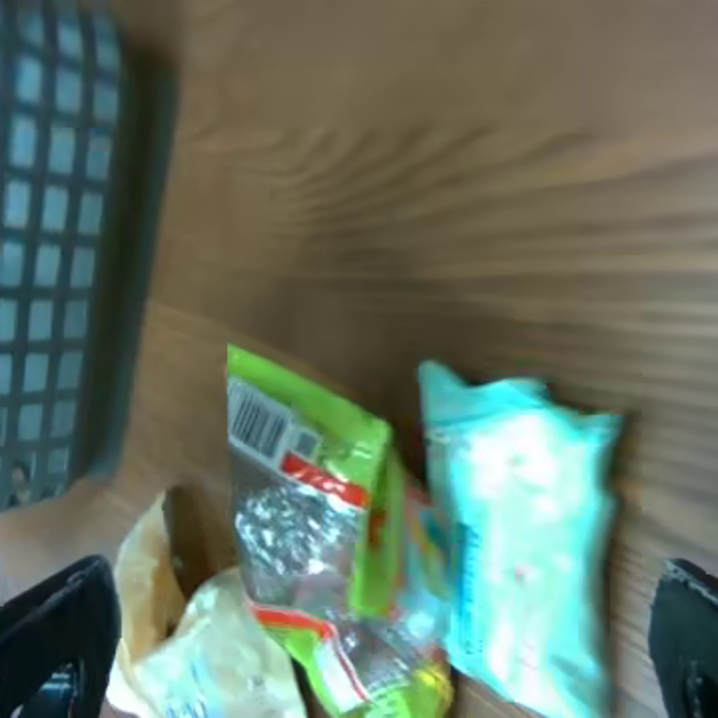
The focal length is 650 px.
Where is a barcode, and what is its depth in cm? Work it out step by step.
Pixel: (256, 415)
Edge pixels: (239, 444), (267, 398)
Size in the image = sqrt((267 - 239)**2 + (444 - 398)**2) = 54 px
True size ~ 2.2 cm
Depth = focal length * true size / size in the image = 650 * 2.2 / 54 = 26.5 cm
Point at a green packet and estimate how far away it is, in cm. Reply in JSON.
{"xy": [336, 525], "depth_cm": 23.7}
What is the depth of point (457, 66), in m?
0.273
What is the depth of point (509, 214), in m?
0.256
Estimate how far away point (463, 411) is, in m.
0.230
